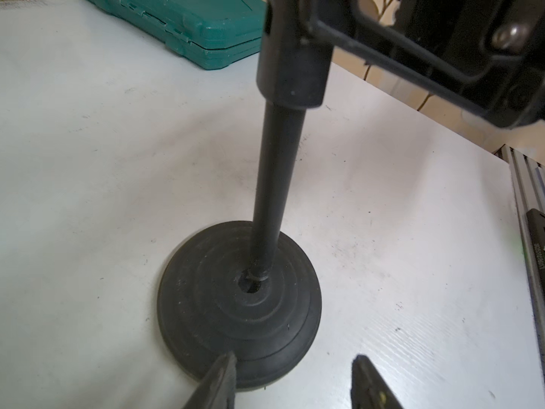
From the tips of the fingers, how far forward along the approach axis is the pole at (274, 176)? 42 millimeters
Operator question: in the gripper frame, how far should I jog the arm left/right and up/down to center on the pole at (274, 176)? 9 millimeters to the left, then 57 millimeters up
